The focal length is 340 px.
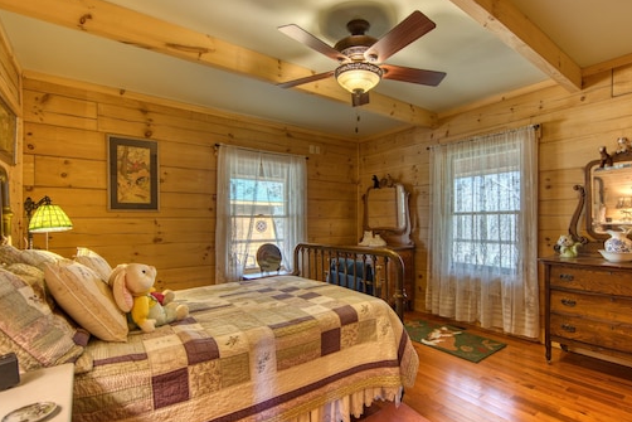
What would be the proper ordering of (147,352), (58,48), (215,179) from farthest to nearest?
(215,179), (58,48), (147,352)

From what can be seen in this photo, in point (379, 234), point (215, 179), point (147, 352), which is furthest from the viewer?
point (379, 234)

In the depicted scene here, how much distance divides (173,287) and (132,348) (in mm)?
2287

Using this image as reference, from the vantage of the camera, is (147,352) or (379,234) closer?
(147,352)

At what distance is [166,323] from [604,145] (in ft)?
11.1

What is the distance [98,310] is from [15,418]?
2.19 ft

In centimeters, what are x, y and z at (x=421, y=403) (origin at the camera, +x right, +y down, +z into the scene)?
(68, 124, 211)

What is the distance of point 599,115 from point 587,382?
208cm

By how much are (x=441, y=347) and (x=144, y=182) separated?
321cm

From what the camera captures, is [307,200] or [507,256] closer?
[507,256]

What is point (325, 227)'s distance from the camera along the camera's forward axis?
4645 millimetres

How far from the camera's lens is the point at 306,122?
4.23m

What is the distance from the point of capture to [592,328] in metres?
2.30

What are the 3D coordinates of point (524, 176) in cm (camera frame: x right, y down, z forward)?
(194, -31, 303)

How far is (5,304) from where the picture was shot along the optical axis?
1.14m

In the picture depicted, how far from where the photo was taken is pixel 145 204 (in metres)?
3.43

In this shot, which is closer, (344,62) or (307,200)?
(344,62)

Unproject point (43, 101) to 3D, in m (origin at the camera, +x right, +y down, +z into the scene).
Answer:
(-2.26, -0.91, 3.03)

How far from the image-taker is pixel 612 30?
2.12 metres

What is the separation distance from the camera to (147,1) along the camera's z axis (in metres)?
1.97

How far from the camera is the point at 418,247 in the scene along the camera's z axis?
412cm

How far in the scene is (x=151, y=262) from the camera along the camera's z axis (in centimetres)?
345

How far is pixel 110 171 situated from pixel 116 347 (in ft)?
7.79
